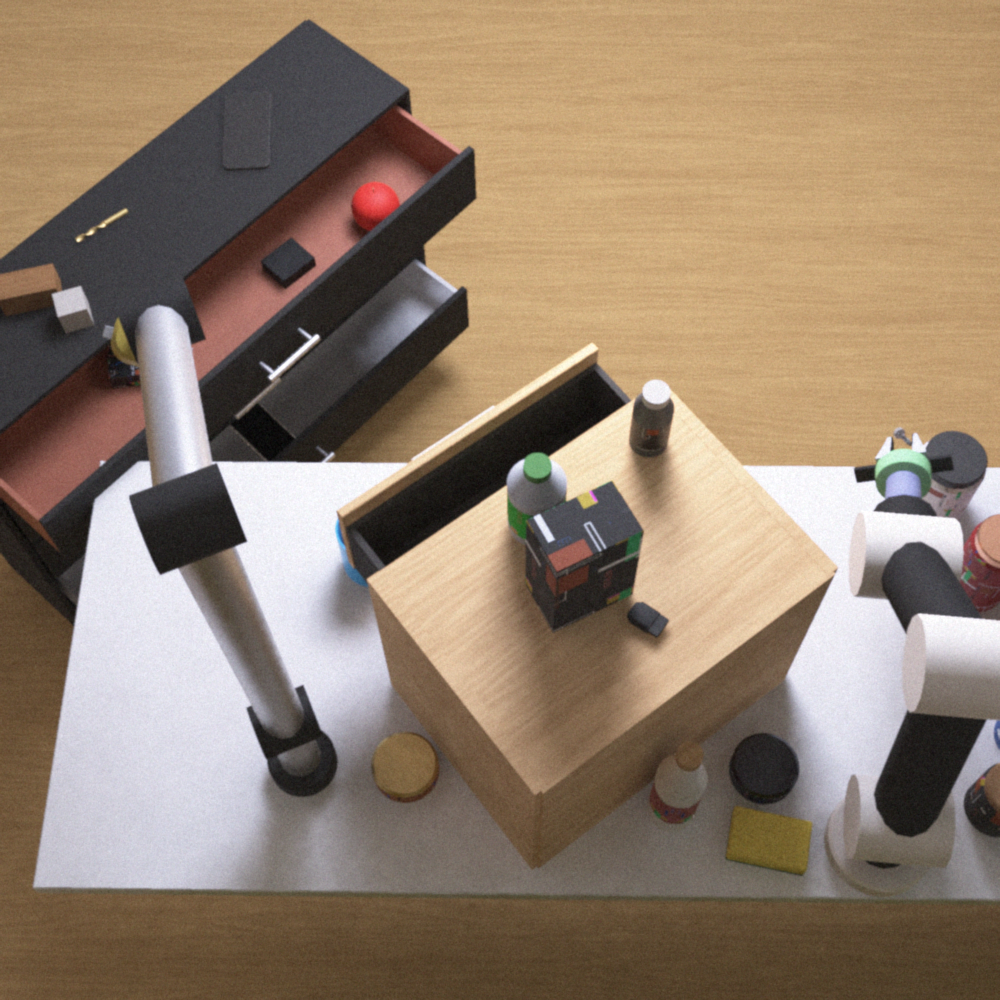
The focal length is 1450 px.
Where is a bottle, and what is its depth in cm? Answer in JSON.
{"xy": [678, 788], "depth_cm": 166.9}
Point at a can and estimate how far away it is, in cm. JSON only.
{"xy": [405, 767], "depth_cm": 181.5}
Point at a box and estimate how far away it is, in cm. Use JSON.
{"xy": [582, 555], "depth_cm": 142.9}
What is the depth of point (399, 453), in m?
2.782
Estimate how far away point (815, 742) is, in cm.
186.0
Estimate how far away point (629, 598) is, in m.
1.583
